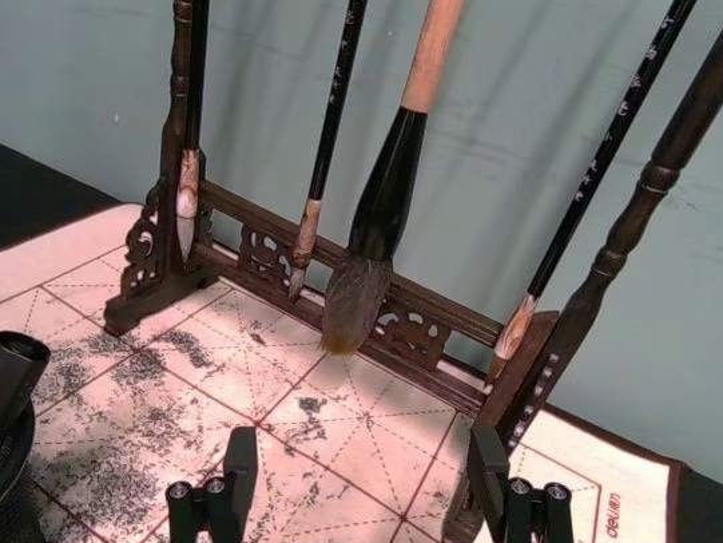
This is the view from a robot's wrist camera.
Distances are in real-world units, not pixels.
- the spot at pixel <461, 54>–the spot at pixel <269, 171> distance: 6.8 in.
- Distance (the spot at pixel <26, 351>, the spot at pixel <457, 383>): 8.5 in.
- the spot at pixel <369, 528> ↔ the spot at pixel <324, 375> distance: 4.4 in.
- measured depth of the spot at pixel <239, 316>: 15.3 in.
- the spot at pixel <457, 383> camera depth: 11.8 in.
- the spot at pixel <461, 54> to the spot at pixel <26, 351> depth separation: 6.7 in.
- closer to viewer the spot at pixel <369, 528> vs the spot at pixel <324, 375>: The spot at pixel <369, 528>.
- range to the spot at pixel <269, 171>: 16.6 in.
